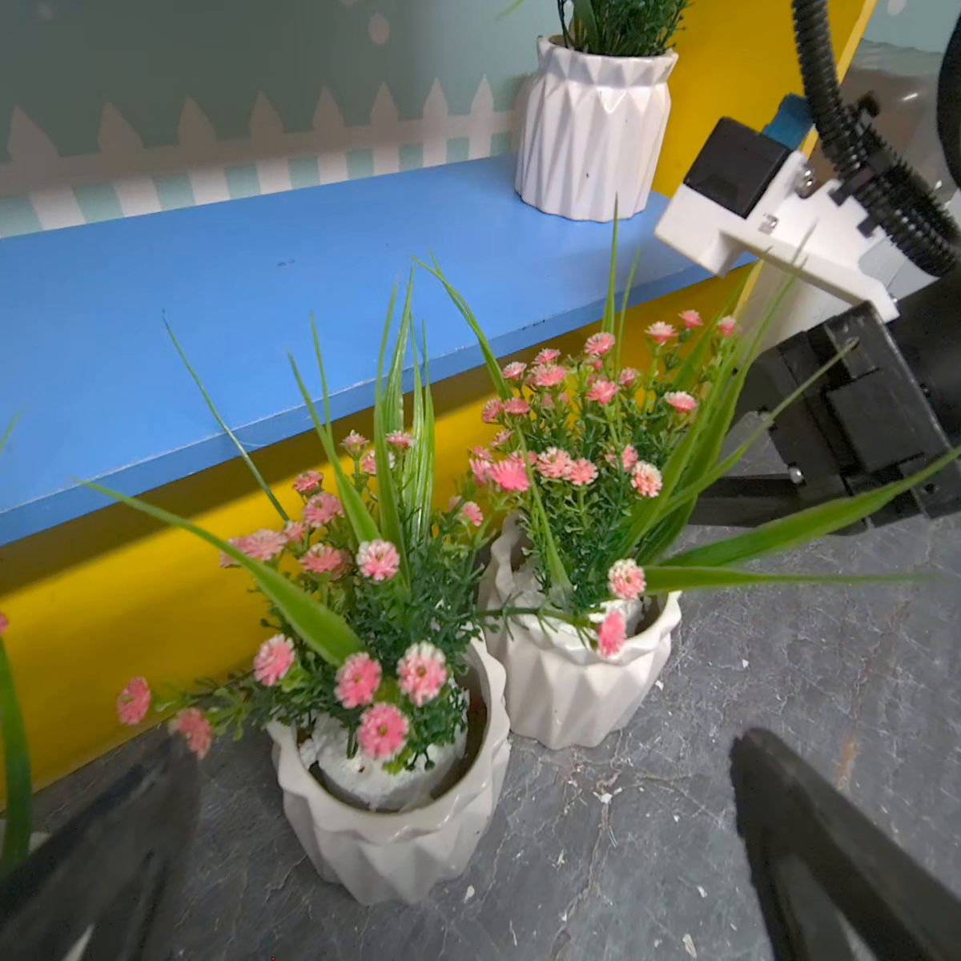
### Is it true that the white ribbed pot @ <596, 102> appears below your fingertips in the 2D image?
No

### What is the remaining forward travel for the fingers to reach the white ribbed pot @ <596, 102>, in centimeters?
29.5 centimeters

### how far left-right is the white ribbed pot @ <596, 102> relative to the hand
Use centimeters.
Right by 7.6 centimeters

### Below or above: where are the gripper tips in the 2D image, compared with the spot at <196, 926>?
Above

